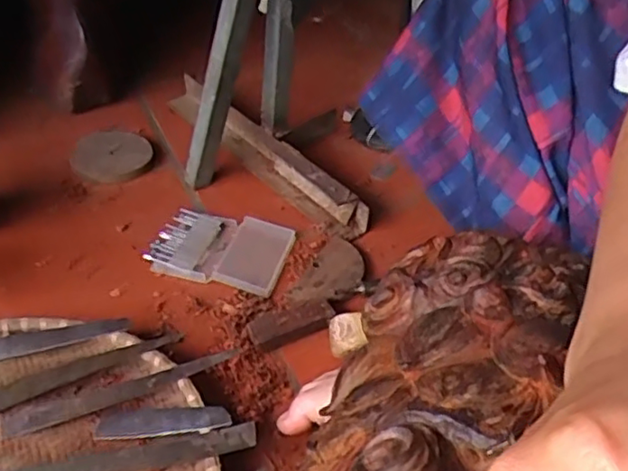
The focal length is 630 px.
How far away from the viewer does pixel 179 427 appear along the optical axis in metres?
0.49

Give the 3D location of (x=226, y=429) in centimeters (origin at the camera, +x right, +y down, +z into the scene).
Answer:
(-6.6, 14.8, 48.2)

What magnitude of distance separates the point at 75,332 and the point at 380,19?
0.55 m

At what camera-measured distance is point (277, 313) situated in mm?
605

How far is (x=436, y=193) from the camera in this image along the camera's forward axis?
0.48 m

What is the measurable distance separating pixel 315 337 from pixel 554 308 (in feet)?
1.03

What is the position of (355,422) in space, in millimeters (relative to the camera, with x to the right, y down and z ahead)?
(18, 84, 283)

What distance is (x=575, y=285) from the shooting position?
317mm

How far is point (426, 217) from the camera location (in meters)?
0.72

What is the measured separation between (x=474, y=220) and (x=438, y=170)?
0.05 meters

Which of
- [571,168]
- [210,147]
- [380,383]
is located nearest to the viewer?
[380,383]

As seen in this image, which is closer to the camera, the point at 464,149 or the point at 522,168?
the point at 522,168

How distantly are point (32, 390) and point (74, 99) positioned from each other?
48.4 cm

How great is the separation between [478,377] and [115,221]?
1.816 feet

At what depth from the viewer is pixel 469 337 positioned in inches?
11.64

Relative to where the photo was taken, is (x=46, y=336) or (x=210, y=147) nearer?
(x=46, y=336)

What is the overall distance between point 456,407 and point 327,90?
66.2cm

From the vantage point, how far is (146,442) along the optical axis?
1.622 feet

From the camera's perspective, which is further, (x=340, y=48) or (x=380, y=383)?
(x=340, y=48)

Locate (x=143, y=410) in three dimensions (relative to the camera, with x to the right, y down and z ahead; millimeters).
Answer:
(-137, 141, 506)

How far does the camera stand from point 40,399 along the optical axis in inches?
20.31

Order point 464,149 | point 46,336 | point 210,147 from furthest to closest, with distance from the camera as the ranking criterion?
point 210,147 > point 46,336 > point 464,149

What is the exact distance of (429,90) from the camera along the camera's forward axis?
0.49 metres
